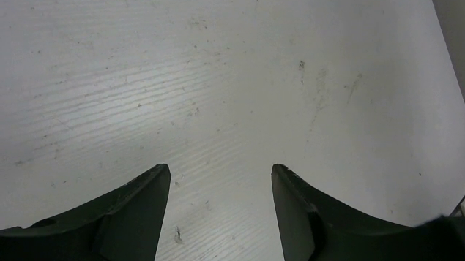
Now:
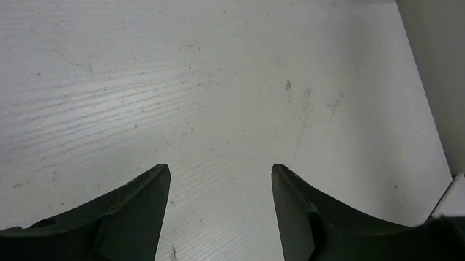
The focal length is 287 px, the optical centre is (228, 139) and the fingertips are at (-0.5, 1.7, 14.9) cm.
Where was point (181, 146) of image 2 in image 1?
[186, 126]
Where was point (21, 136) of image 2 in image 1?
[23, 114]
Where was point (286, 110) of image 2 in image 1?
[299, 90]
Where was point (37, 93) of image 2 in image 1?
[38, 71]
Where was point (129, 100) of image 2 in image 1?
[132, 79]
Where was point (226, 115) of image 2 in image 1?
[234, 95]
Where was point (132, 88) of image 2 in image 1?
[134, 66]
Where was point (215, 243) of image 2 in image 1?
[222, 226]
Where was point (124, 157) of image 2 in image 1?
[126, 137]
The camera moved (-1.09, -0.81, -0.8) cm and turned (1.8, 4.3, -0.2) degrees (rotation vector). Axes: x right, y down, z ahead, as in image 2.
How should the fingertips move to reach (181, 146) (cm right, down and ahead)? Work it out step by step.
Same point in image 1: (186, 126)
Lens distortion: small
Corrected for the turn = (186, 126) rotated by (-1.8, -4.3, 0.2) degrees = (164, 135)
Parallax in x = 164 - 181 = -17 px
Pixels from centre = 164 - 228 = -64 px
Depth = (focal length * move right - pixels from centre * move ahead) / parallax = (287 * (-1.09) - (-64) * (-0.8)) / (-17) = (-312.83 - 51.2) / (-17) = -364.03 / (-17) = 21.4 cm
Right of the camera = (x - centre x) * depth / focal length = (181 - 228) * 21.4 / 287 = -3.5 cm
Down from the camera = (y - centre y) * depth / focal length = (146 - 139) * 21.4 / 287 = 0.5 cm
Offset = (right, down, depth) - fingertips = (-3.5, 0.5, 21.4) - (-0.5, 1.7, 14.9) = (-3.0, -1.2, 6.5) cm
Between the fingers? no
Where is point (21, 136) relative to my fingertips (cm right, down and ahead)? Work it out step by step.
Same point in image 1: (23, 114)
Lens distortion: small
Corrected for the turn = (23, 114) rotated by (-1.8, -4.3, 0.2) degrees = (-11, 121)
Parallax in x = -11 - 21 = -32 px
Pixels from centre = -11 - 228 = -239 px
Depth = (focal length * move right - pixels from centre * move ahead) / parallax = (287 * (-1.09) - (-239) * (-0.8)) / (-32) = (-312.83 - 191.2) / (-32) = -504.03 / (-32) = 15.8 cm
Right of the camera: about -11.6 cm
Down from the camera: about -0.2 cm
Offset = (right, down, depth) - fingertips = (-11.6, -0.2, 15.8) - (-0.5, 1.7, 14.9) = (-11.1, -1.9, 0.9) cm
Between the fingers? no
